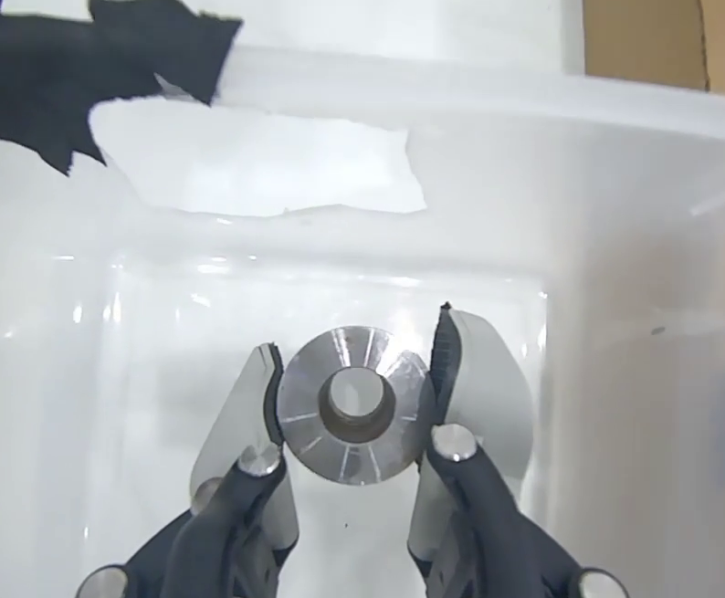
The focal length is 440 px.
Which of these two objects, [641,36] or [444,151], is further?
[641,36]

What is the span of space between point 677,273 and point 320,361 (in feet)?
0.306

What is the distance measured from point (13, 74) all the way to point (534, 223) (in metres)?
0.123

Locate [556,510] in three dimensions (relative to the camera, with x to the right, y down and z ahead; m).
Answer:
(0.072, 0.078, 0.152)

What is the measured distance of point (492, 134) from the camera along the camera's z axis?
0.087 metres

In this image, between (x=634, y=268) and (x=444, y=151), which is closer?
(x=444, y=151)

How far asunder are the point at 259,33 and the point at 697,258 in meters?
0.176

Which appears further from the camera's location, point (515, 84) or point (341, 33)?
point (341, 33)

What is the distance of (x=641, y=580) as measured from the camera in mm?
103

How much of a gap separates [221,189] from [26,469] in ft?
0.440

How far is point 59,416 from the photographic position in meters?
0.161

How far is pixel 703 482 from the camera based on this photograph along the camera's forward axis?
90 mm

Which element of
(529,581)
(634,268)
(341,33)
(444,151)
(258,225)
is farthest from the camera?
(341,33)

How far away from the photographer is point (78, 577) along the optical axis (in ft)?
0.499

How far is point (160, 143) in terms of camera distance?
0.321ft

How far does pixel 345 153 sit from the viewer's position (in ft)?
0.318

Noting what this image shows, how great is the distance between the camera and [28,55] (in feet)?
0.249

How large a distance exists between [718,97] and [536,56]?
0.122 meters

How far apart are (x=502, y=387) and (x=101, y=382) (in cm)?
14.7

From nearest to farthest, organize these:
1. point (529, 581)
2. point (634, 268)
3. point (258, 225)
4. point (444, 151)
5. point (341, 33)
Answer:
point (529, 581) < point (444, 151) < point (634, 268) < point (258, 225) < point (341, 33)

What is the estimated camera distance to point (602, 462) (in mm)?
129

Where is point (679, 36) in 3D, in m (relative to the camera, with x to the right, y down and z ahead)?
(0.087, -0.073, 0.119)

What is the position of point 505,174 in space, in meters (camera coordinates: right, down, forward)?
(0.032, -0.028, 0.101)
